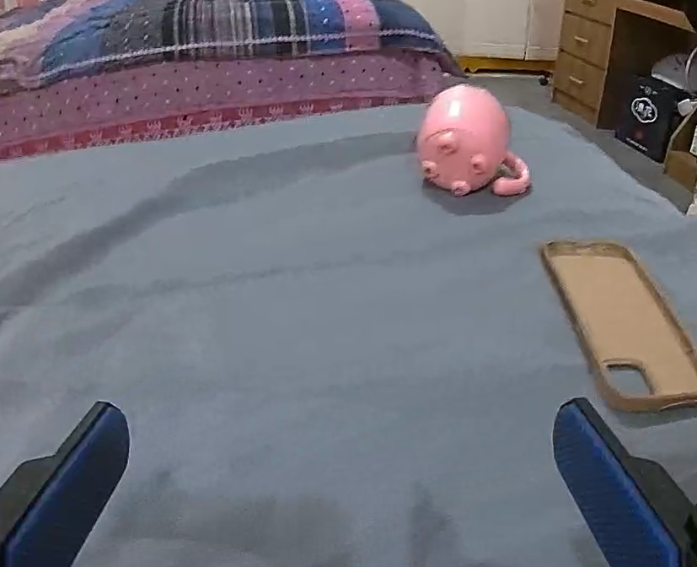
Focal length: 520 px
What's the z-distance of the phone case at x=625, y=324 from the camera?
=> 285 millimeters.
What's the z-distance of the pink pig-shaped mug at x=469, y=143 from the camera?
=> 384 millimeters.
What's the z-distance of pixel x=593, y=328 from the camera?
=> 283 millimeters.
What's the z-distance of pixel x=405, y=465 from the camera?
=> 215 millimeters.
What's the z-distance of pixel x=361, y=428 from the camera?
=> 231 millimeters.
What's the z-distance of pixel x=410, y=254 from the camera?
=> 342 millimeters.
